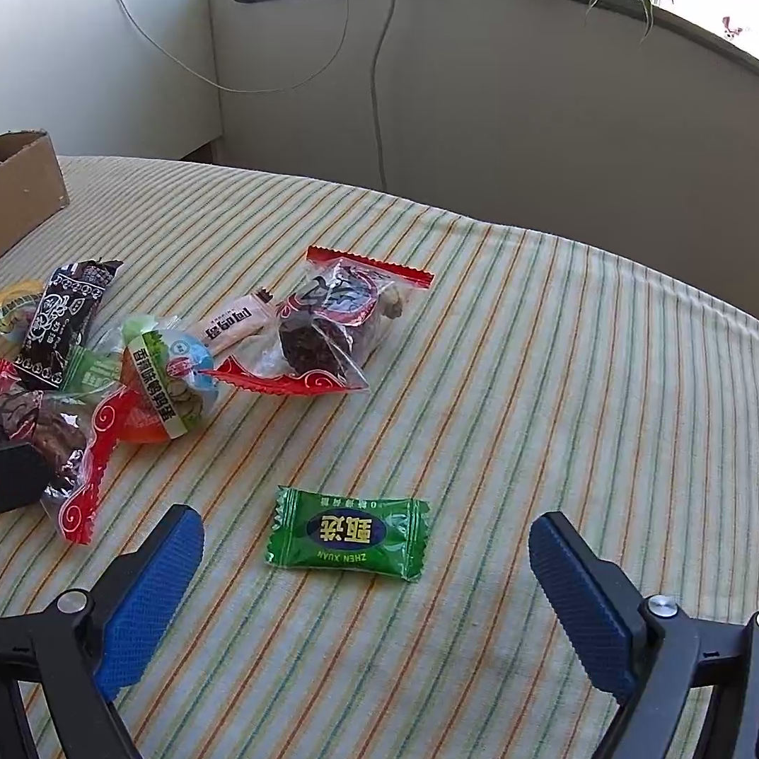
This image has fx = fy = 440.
which farther the small green candy packet at 317,532 vs the striped cloth at 314,718 = small green candy packet
longest extent of the small green candy packet at 317,532 (cm) = 4.7
